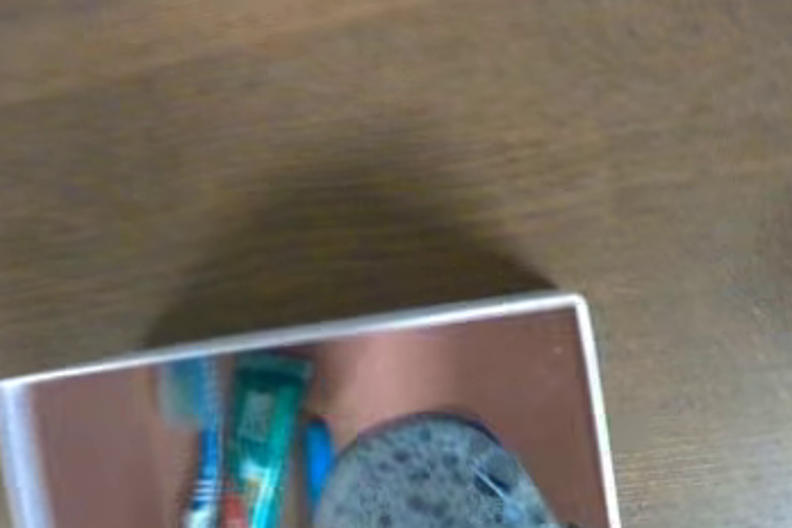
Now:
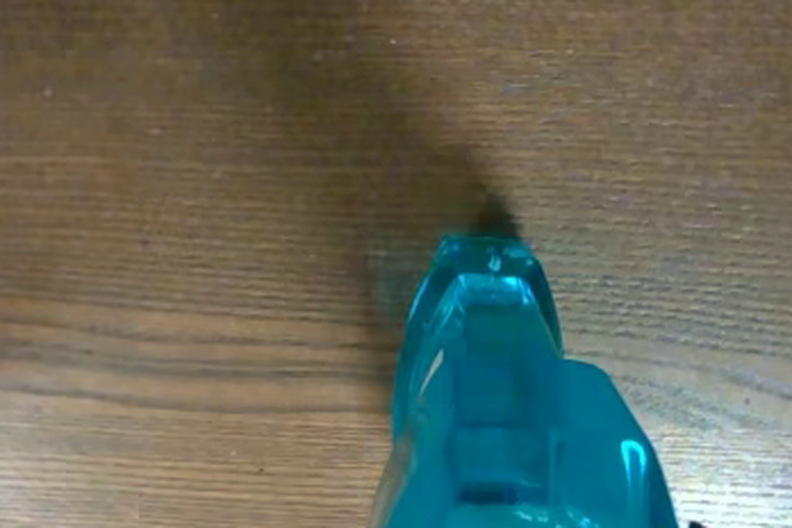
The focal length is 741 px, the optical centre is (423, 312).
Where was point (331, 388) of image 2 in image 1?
out of view
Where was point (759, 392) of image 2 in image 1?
out of view
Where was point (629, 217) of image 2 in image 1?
out of view
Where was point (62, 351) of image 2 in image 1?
out of view
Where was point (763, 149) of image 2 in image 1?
out of view
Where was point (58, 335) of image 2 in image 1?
out of view
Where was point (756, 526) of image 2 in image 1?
out of view
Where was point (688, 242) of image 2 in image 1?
out of view
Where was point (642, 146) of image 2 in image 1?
out of view
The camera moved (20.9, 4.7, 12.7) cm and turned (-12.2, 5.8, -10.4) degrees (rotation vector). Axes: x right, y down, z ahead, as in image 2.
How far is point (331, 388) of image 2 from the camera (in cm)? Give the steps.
In image 1: out of view, so can't triangulate
Depth ≈ 20.7 cm
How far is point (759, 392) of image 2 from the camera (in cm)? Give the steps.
In image 1: out of view, so can't triangulate
Depth ≈ 20.2 cm
